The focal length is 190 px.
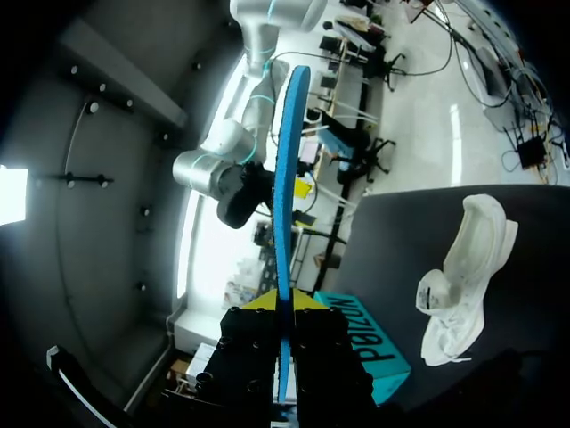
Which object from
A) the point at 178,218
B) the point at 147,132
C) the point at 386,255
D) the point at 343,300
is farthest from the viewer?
the point at 178,218

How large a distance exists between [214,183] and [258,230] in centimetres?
248.7

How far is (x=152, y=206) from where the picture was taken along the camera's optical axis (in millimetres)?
2693

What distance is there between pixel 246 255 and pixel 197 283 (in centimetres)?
123.8

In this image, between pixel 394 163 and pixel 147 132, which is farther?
pixel 147 132

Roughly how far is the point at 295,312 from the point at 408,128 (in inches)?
88.75

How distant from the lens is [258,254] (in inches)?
119.98

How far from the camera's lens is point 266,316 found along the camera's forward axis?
3.22 inches

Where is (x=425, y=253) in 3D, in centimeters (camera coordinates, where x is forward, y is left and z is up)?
(35.0, -33.0, -8.2)

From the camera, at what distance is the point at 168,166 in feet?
8.712

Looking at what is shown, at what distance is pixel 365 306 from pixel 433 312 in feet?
1.428

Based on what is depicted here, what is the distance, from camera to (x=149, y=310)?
8.920 feet

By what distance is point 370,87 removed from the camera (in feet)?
9.128

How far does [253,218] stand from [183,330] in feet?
8.450

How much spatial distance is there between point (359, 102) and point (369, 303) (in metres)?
3.677

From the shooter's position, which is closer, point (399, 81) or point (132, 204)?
point (399, 81)

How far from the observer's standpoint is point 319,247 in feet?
10.494

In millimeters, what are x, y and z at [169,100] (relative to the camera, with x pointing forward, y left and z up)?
(1847, 1601, 1638)

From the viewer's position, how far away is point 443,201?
0.321 metres

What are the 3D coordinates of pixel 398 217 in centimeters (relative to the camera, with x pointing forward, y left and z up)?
(50.4, -34.7, 0.5)

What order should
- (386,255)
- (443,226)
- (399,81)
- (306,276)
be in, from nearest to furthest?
(443,226), (386,255), (399,81), (306,276)

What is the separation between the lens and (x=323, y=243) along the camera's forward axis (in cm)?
319.2
